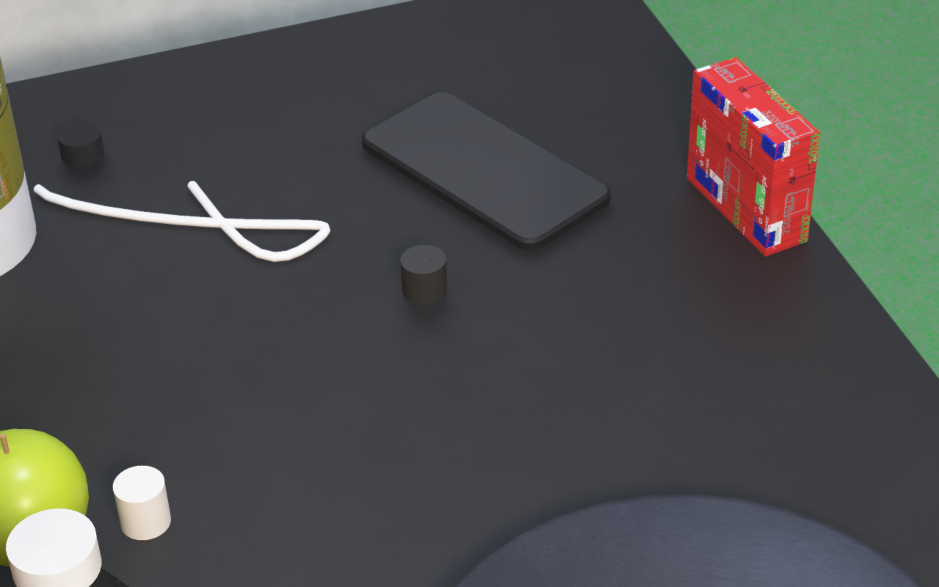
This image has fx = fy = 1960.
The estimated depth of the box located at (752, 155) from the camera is 103.9 centimetres.
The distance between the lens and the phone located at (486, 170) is 111.3 centimetres.
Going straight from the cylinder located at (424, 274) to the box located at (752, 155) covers 18.5 centimetres.
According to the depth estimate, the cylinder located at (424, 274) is 102.5 centimetres from the camera.
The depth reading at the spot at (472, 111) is 115.8 centimetres.
